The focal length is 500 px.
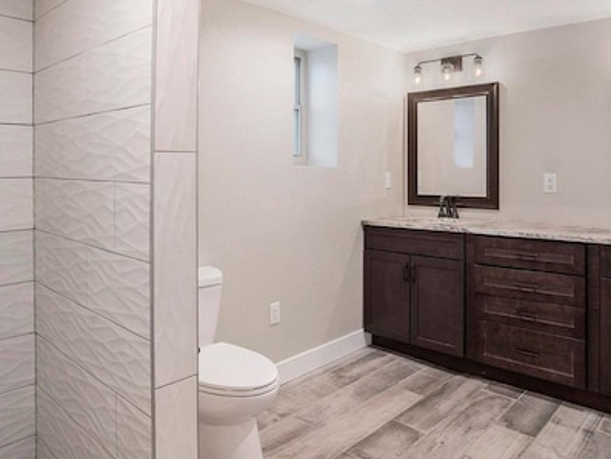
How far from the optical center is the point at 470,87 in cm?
344

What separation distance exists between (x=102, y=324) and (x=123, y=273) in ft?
0.75

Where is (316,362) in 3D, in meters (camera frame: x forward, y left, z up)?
(3.25, -0.07, -0.83)

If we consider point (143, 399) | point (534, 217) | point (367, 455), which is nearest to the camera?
point (143, 399)

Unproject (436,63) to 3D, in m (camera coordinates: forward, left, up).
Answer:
(3.61, -0.96, 1.22)

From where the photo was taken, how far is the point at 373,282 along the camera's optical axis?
11.6ft

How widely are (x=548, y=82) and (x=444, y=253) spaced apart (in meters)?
1.28

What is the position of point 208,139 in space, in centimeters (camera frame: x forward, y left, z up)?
(255, 49, 46)

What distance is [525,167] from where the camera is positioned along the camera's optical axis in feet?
10.8

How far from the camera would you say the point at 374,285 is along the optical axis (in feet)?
11.6

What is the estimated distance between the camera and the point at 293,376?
3105 millimetres

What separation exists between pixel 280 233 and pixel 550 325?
1.57 m

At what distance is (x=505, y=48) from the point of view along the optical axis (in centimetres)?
329

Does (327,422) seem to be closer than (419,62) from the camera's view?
Yes

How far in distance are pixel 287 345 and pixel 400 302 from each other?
833mm

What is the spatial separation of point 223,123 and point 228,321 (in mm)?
1045

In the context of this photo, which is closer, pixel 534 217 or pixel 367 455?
pixel 367 455

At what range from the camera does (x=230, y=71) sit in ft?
8.58

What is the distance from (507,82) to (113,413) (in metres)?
3.01

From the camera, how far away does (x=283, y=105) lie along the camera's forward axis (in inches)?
115

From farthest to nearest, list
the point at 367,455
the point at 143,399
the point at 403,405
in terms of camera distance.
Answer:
the point at 403,405
the point at 367,455
the point at 143,399

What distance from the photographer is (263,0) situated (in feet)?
8.79

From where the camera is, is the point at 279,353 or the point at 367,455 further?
the point at 279,353
